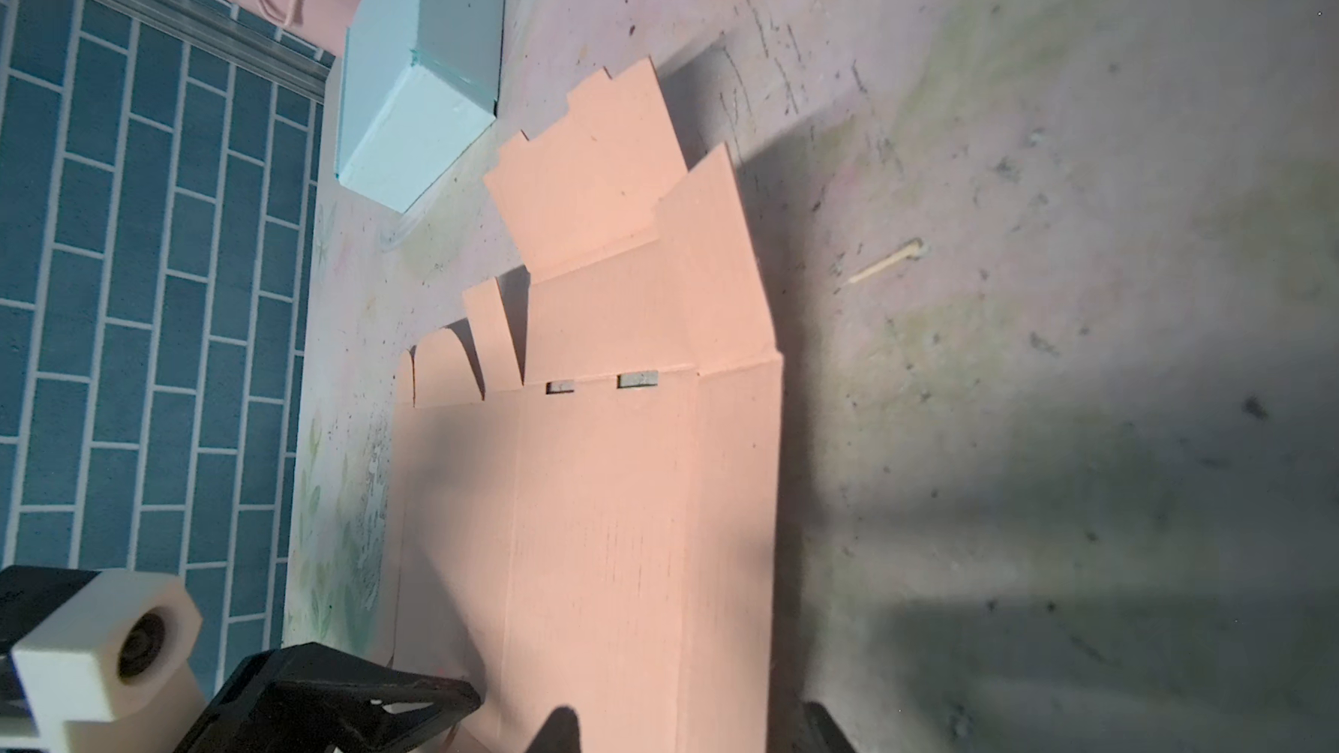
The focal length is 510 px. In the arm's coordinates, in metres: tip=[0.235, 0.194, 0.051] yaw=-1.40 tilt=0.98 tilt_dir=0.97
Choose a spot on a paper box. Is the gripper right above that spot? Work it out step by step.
Paper box: pixel (584, 496)
Going straight down, the gripper lands at: (777, 691)
Offset right in the picture ≈ -0.080 m
Offset up in the picture ≈ 0.044 m
Picture right, in the arm's axes = (cos(yaw), sin(yaw)) = (cos(-1.40), sin(-1.40)) = (0.170, -0.985)
Picture up, in the arm's axes = (-sin(yaw), cos(yaw)) = (0.985, 0.170)
Move = offset right · picture right + offset up · picture up = -0.080 · (0.170, -0.985) + 0.044 · (0.985, 0.170) = (0.030, 0.086) m
Goal = tip + move = (0.235, 0.194) + (0.030, 0.086) = (0.265, 0.280) m
Length of the move = √(0.030² + 0.086²) = 0.091 m
Lined up (within 0.02 m)? 0.091 ≥ 0.02, so no
